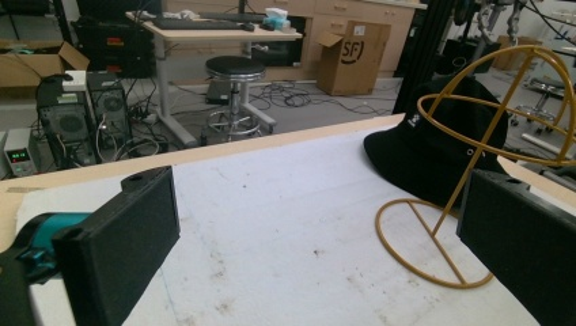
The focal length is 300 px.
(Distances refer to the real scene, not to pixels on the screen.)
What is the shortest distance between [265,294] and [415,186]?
31.4 centimetres

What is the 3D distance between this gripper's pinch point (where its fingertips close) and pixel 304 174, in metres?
0.39

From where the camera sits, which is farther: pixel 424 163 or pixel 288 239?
pixel 424 163

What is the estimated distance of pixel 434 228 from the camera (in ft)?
1.41

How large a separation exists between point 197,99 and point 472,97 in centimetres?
222.3

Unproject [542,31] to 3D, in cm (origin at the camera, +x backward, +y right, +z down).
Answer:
(-328.9, 285.4, -147.3)

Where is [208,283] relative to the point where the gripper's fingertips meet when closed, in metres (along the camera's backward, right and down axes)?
(-0.199, -0.095, 0.120)

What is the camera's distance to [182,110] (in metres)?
2.18

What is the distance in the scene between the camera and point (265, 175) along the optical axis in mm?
488

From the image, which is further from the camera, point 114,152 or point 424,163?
point 114,152

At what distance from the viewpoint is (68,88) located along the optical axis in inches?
53.04

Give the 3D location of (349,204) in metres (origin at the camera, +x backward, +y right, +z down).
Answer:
(-0.453, 0.094, 0.063)

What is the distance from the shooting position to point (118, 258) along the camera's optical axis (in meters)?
0.06

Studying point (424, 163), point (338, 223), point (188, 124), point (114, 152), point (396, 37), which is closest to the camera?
point (338, 223)

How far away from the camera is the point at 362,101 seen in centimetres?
289.3

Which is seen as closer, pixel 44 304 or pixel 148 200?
pixel 148 200

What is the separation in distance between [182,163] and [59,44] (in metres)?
2.45

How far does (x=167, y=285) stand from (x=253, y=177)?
21.6 centimetres

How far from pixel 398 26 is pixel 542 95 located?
1.55 m

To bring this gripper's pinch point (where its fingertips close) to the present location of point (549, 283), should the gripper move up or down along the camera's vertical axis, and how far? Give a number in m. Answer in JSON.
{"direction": "down", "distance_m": 0.020}

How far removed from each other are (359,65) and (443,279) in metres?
2.85

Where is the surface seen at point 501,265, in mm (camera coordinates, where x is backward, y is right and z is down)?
(-79, 57, 28)

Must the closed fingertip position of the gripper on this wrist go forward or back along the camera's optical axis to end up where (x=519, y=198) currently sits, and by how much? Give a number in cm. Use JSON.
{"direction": "back", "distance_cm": 4.0}

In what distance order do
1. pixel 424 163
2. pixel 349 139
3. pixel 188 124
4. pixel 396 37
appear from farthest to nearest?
pixel 396 37, pixel 188 124, pixel 349 139, pixel 424 163

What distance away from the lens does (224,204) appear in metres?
0.42

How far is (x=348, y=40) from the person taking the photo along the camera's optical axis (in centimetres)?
272.9

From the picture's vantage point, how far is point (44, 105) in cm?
122.6
